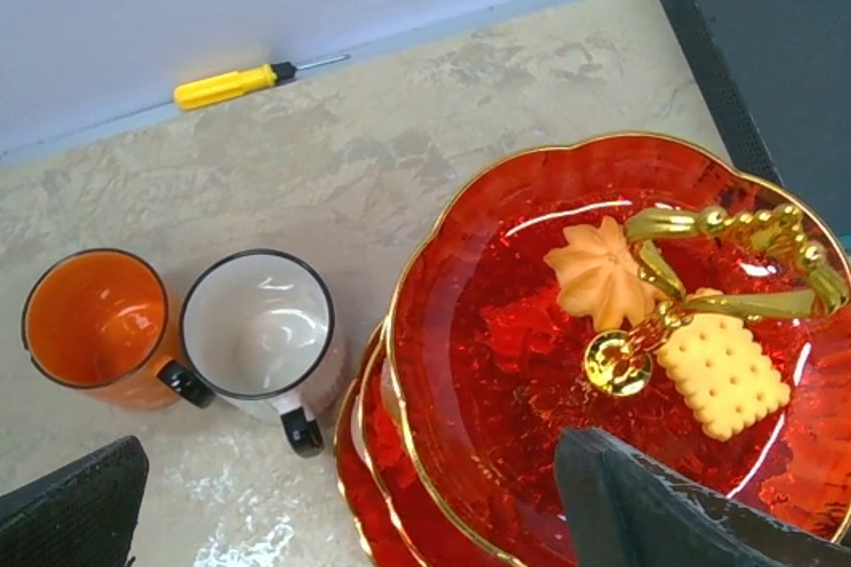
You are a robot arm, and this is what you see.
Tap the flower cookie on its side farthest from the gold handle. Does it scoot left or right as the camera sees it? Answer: Right.
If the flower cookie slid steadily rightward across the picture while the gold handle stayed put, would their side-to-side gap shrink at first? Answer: Yes.
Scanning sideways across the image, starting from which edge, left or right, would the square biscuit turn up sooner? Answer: Right.
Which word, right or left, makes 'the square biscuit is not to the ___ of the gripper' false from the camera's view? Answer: Right.
